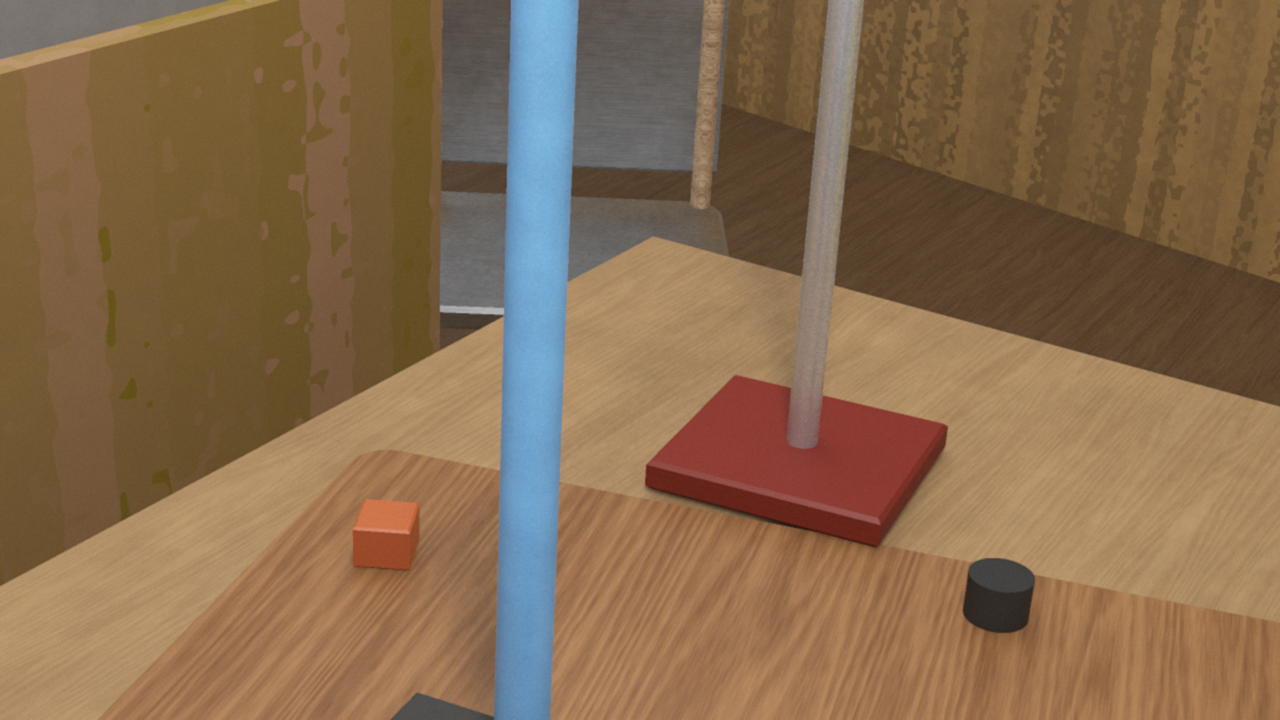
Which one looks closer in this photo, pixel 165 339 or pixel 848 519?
pixel 848 519

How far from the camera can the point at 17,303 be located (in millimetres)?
968

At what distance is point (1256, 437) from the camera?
3.131ft

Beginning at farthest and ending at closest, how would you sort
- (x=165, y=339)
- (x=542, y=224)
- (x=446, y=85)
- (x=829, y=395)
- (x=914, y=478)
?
(x=446, y=85)
(x=165, y=339)
(x=829, y=395)
(x=914, y=478)
(x=542, y=224)

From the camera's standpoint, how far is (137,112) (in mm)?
1005

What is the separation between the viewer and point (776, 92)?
4526 mm

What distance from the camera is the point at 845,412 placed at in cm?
91.9

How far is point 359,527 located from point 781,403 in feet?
0.788

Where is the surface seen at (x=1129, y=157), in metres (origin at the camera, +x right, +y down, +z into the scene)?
(1.029, -0.426, 3.903)

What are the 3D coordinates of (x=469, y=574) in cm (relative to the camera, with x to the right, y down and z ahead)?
(-7.3, 9.1, 79.1)

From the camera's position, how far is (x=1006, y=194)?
414.2 centimetres

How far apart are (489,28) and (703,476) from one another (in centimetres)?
175.4

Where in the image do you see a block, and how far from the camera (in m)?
(386, 534), 0.783 m

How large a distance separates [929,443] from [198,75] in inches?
18.02

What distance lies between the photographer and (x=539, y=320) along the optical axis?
0.561 m

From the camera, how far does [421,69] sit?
1212 mm
